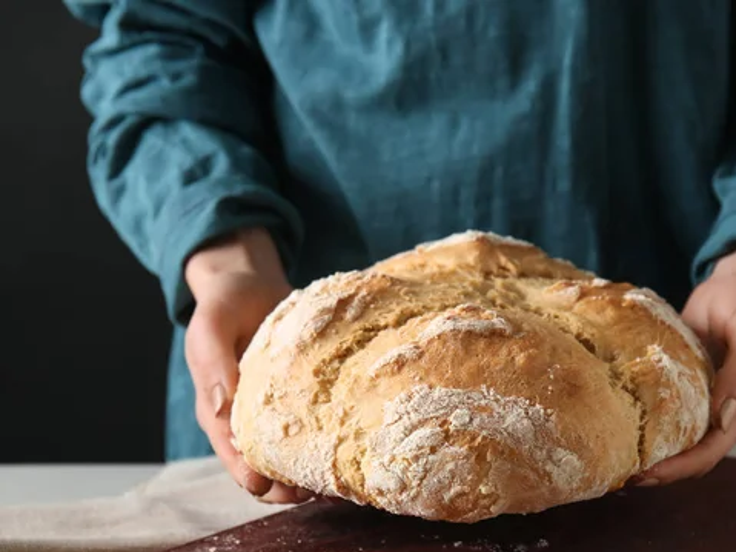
[request] Give the true size of the flour dusted bread at (470, 385) along its longest axis. Reply in plain English.
[reply] About 26.0 centimetres, I think.
